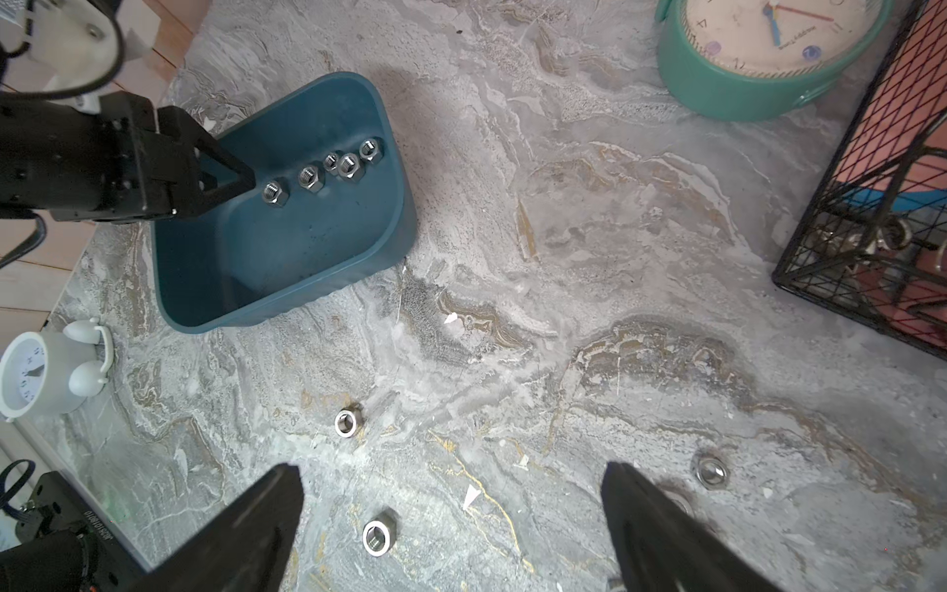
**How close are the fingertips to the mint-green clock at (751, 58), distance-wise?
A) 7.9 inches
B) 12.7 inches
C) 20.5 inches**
B) 12.7 inches

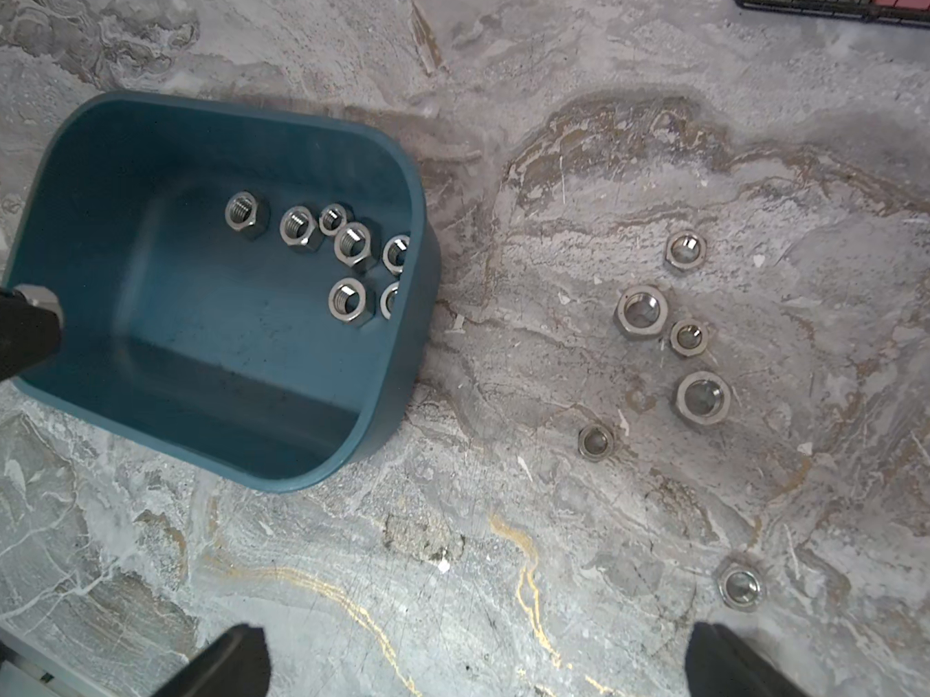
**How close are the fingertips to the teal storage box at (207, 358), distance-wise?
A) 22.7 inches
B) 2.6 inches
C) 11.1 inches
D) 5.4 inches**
C) 11.1 inches

